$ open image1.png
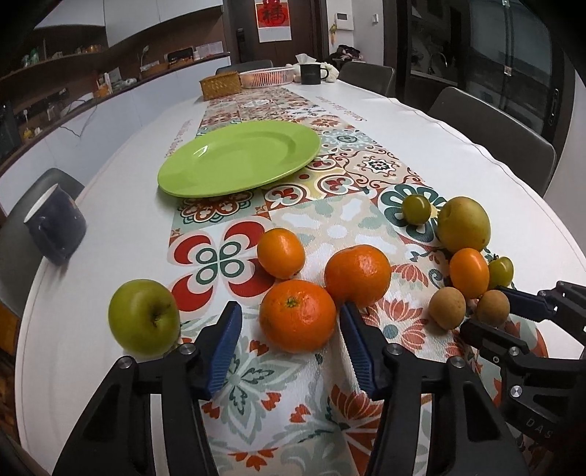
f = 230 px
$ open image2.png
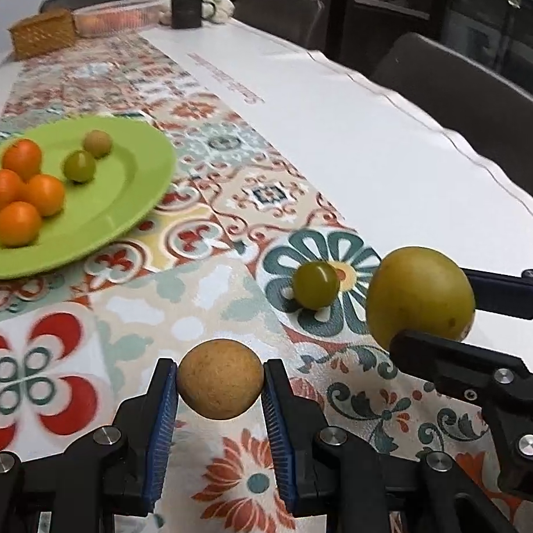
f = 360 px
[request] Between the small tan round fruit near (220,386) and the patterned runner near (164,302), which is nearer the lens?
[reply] The small tan round fruit.
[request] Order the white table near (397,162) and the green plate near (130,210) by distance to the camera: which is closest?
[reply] The green plate.
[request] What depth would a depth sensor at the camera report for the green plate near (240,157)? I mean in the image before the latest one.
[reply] Approx. 281 mm.
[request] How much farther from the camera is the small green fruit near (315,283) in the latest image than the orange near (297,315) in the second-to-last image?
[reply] 84 mm.
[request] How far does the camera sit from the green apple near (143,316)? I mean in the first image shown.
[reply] Approx. 101 mm.
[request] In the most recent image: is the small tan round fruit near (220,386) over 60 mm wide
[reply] No.
